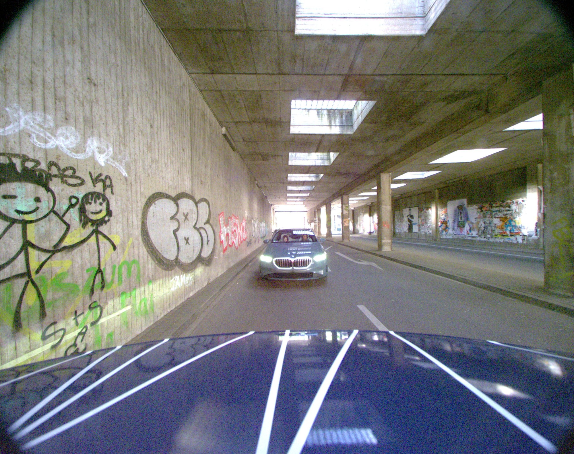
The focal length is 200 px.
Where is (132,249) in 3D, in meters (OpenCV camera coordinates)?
(-2.16, 0.28, 2.80)

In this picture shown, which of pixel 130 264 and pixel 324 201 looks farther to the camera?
pixel 324 201

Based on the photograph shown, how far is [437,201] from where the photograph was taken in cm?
1762

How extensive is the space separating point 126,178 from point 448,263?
1043cm

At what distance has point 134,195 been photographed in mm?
2867

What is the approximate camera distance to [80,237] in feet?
6.91

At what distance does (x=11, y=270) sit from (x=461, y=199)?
20.8 meters

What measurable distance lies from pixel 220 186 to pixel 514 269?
1054cm

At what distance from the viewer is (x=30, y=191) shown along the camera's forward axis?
1.70 meters

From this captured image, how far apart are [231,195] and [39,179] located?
624cm

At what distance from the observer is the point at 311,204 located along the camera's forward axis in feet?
97.8

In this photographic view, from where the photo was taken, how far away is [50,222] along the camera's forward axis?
1.82m

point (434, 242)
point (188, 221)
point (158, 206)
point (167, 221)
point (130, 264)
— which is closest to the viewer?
point (130, 264)

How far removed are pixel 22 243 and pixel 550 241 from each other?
24.2 ft

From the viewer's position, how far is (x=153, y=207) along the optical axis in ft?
10.7

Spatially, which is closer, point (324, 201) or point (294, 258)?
point (294, 258)

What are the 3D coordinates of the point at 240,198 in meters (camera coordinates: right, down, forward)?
(-2.25, -1.42, 9.51)

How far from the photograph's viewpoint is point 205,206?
5308 millimetres

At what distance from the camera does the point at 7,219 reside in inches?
60.8

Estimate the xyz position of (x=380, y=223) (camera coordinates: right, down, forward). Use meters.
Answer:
(4.86, -0.28, 10.61)

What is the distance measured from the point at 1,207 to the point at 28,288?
67 centimetres

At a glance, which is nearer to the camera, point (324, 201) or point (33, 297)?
point (33, 297)

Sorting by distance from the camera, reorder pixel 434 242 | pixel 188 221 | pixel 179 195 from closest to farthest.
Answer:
pixel 179 195 → pixel 188 221 → pixel 434 242
